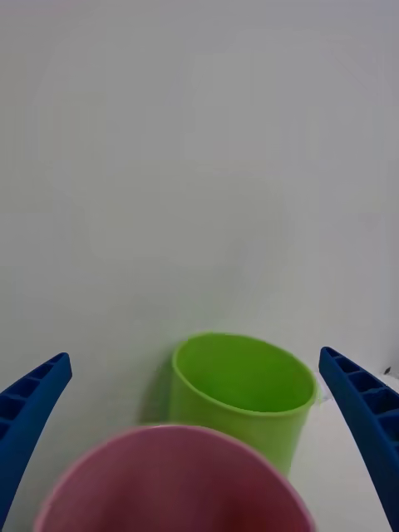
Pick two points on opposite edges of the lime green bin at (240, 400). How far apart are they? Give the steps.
Real size ≈ 15.3 cm
Opposite edges: (171, 361), (305, 422)
Size in the image = √((305 − 171)² + (422 − 361)²) = 147 px
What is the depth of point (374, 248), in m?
0.61
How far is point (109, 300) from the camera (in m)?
0.34
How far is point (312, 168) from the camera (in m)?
0.45
